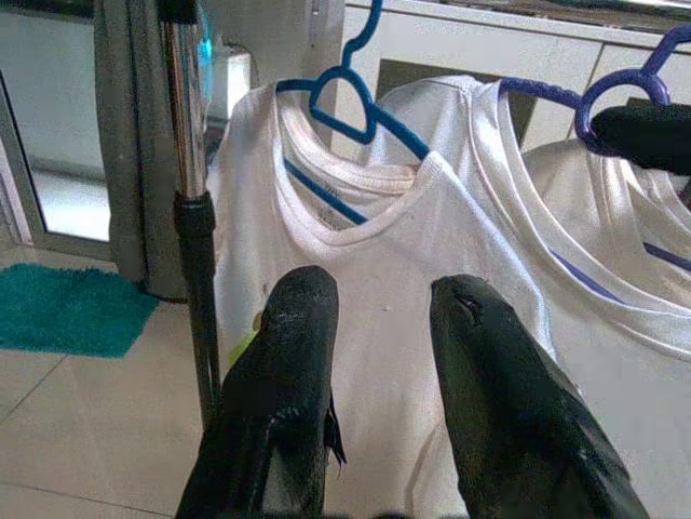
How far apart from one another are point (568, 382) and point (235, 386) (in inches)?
1.97

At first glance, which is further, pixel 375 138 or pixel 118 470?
pixel 118 470

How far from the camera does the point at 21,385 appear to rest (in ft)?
3.19

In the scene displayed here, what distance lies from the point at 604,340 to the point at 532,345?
0.23 meters

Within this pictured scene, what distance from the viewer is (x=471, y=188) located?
0.900ft

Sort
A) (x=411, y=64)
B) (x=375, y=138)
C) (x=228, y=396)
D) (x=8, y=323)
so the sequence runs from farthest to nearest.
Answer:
(x=8, y=323), (x=411, y=64), (x=375, y=138), (x=228, y=396)

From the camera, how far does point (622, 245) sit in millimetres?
301

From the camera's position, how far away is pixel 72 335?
3.595 ft

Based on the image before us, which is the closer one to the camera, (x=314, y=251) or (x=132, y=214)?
(x=314, y=251)

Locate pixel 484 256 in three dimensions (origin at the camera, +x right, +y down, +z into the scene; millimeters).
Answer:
(69, -1, 226)

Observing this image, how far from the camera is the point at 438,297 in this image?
0.300 ft

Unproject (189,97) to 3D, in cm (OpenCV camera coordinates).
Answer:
(-11.5, -11.4, 30.7)

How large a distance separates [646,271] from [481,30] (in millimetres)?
519

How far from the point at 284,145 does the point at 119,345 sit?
96.9 centimetres

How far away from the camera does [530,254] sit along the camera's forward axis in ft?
0.87

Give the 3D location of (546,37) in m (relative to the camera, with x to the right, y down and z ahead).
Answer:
(0.298, -0.338, 0.661)

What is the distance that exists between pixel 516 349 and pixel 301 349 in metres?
0.03

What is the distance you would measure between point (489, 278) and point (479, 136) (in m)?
0.10

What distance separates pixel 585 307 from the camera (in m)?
0.26

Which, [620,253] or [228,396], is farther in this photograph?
[620,253]

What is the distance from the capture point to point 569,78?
0.68 m

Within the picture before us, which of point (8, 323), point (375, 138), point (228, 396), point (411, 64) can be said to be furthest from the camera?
point (8, 323)

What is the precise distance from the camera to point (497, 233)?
22.1 cm
